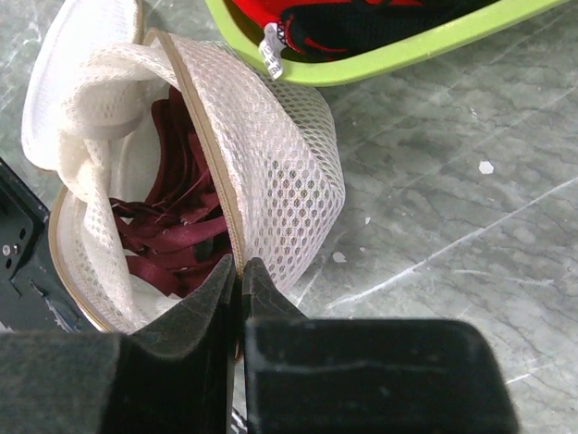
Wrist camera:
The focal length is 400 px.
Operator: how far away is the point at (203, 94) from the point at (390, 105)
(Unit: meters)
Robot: 0.132 m
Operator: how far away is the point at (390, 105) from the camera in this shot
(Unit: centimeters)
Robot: 23.8 cm
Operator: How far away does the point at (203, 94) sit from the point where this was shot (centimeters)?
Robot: 14.3 cm
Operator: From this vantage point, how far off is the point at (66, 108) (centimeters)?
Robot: 19.2 cm
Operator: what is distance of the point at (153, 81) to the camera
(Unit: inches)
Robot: 8.4 in
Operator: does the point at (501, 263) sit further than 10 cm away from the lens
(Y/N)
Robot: Y
